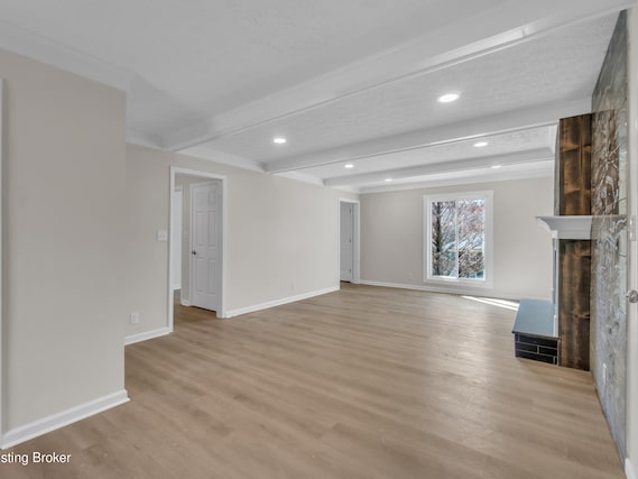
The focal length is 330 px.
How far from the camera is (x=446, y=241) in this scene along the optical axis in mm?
7005

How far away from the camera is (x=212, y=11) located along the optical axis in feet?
5.70

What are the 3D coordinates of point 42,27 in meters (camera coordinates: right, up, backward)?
(-1.60, 1.22, -1.82)

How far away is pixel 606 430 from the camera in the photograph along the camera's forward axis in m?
2.11

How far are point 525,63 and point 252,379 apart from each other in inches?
122

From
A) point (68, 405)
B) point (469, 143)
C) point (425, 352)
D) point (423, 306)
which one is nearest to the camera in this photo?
point (68, 405)

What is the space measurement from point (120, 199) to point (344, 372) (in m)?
2.28

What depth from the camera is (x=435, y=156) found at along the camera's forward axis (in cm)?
481

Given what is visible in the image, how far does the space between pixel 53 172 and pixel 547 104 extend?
389cm

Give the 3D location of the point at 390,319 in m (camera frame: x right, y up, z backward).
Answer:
(1.02, -1.14, -4.75)

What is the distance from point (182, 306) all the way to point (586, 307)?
5.20 meters

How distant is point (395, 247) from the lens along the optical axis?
7.58m

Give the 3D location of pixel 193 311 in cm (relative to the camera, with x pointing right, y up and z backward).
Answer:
(-197, -112, -503)

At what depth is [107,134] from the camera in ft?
7.27

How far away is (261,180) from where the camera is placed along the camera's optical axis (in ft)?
17.3

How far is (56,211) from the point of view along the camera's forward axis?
199 centimetres

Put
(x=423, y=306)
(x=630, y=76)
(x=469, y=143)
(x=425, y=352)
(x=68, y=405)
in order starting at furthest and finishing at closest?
(x=423, y=306), (x=469, y=143), (x=425, y=352), (x=68, y=405), (x=630, y=76)

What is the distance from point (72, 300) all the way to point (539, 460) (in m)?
2.91

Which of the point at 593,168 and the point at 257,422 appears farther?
the point at 593,168

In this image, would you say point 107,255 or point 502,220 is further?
point 502,220

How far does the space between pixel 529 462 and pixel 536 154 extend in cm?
406

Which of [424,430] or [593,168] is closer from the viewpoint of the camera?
[424,430]

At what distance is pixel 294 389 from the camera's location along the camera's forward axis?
2.55 metres
